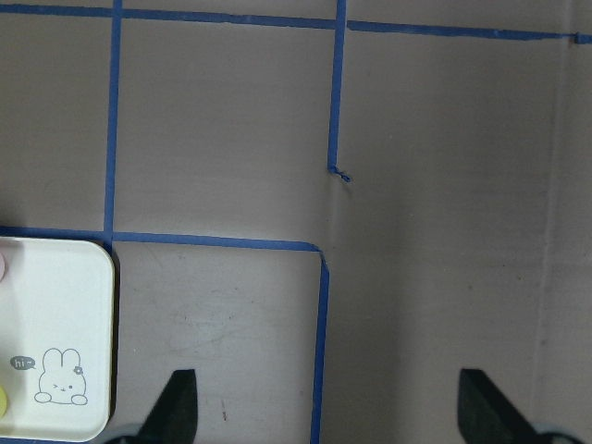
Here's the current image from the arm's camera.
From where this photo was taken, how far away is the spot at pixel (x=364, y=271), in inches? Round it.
19
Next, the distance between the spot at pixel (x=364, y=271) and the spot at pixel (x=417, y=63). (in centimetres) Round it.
23
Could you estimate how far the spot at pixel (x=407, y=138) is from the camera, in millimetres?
466
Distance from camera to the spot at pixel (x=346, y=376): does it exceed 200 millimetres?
yes
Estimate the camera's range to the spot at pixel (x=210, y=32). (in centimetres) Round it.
46
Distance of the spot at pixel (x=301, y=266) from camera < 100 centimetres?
yes
